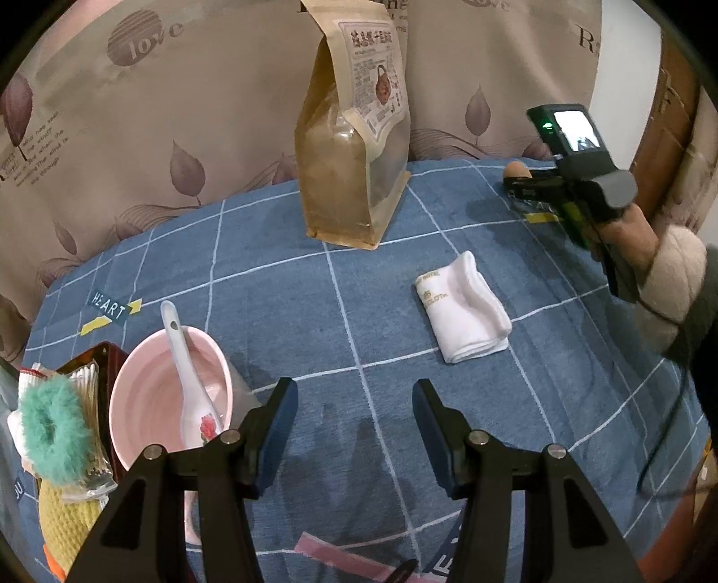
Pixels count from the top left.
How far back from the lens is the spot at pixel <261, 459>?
~6.9 cm
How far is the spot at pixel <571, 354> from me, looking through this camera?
~18.9 cm
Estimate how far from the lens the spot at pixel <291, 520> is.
~13.7 cm
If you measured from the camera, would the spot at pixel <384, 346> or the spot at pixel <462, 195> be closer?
The spot at pixel <384, 346>
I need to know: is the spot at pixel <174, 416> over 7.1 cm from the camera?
Yes
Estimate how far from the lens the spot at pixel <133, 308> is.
~24.4 cm
